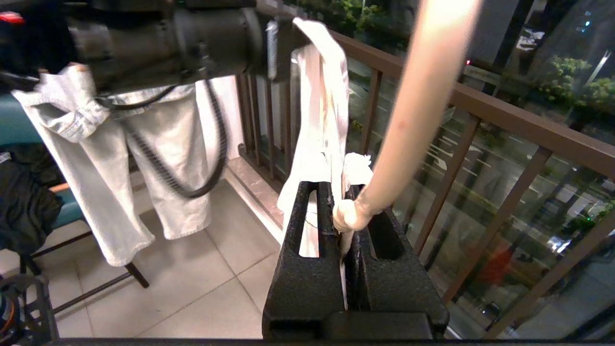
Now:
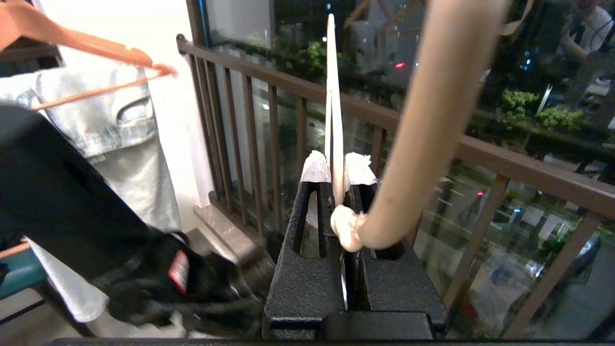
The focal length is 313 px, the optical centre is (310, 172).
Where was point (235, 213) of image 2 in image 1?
[263, 166]
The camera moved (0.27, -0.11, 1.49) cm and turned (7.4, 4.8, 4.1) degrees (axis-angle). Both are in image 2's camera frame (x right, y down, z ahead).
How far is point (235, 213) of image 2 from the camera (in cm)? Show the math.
Match in image 1: (263, 166)
Lens distortion: small
Without the rotation = (263, 166) rotated by (-7.4, -4.8, -4.1) degrees = (237, 211)
Disparity in x = 237 − 235 = 2 px, too small to triangulate
Estimated depth ≈ 162.4 cm
